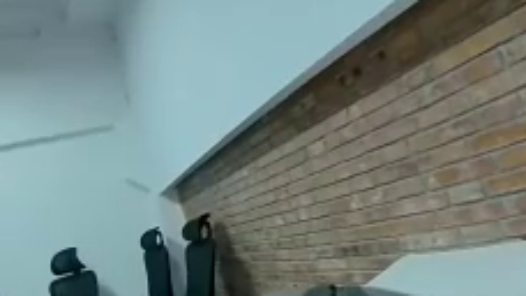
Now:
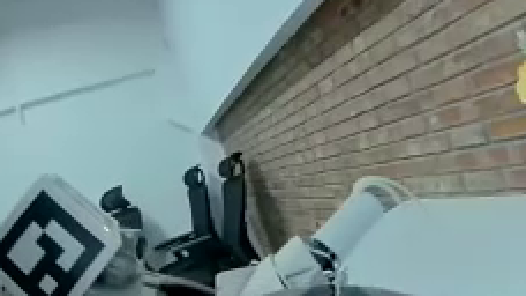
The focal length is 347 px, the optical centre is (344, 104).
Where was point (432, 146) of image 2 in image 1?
[429, 204]
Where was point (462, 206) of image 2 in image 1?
[463, 258]
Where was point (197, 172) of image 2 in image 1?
[155, 234]
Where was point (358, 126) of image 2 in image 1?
[351, 187]
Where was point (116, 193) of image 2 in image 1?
[69, 254]
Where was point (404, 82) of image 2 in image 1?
[403, 146]
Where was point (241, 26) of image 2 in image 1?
[228, 88]
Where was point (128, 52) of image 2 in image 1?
[87, 105]
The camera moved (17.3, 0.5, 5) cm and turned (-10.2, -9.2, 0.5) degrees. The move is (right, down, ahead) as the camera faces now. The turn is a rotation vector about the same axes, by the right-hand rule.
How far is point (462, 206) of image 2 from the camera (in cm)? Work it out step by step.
Same point in image 1: (463, 258)
Lens distortion: too large to triangulate
Depth by eye ≈ 81.2 cm
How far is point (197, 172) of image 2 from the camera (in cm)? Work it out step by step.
Same point in image 1: (155, 234)
Lens distortion: too large to triangulate
Depth by eye ≈ 261.5 cm
